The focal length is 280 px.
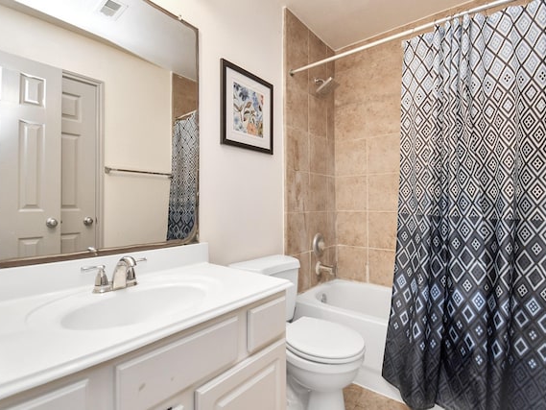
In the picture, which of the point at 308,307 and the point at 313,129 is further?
the point at 313,129

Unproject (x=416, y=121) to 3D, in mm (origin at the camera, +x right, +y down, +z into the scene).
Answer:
(757, -442, 1512)

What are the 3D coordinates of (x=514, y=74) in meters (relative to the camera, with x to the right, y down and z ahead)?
(1.05, -0.57, 1.26)

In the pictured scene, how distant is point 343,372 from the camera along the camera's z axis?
3.88 feet

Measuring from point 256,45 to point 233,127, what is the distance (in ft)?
1.90

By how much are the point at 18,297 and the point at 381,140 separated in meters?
2.28

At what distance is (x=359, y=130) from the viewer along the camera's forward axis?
2.34 meters

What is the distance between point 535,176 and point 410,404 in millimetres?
1171

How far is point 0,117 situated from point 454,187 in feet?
5.82

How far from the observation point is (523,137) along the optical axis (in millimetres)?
1247

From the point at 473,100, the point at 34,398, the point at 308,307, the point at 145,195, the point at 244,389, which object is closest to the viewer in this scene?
the point at 34,398

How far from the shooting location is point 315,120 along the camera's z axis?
220cm

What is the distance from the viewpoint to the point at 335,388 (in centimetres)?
122

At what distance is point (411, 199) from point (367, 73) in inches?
51.0

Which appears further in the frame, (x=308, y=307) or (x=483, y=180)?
(x=308, y=307)

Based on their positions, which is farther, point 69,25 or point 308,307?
point 308,307

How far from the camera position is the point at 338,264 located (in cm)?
241

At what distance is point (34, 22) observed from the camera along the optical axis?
2.82 ft

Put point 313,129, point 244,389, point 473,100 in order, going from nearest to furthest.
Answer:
point 244,389
point 473,100
point 313,129

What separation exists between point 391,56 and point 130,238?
224 cm

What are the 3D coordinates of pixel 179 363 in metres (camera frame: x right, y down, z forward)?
(-0.22, 0.38, 0.66)

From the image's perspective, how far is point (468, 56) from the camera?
139 centimetres

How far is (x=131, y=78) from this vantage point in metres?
1.10
